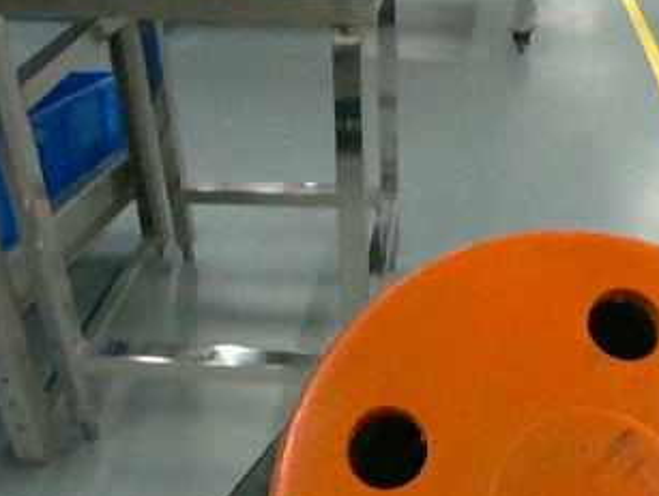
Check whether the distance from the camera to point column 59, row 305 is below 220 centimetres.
yes
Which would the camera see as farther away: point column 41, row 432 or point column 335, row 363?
point column 41, row 432
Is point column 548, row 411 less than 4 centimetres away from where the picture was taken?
no
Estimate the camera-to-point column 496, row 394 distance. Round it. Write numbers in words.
seven centimetres
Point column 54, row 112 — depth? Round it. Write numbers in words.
one hundred sixty-eight centimetres
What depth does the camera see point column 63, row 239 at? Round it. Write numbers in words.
one hundred sixty-one centimetres
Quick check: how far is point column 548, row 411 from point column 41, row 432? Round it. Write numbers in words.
one hundred forty-seven centimetres
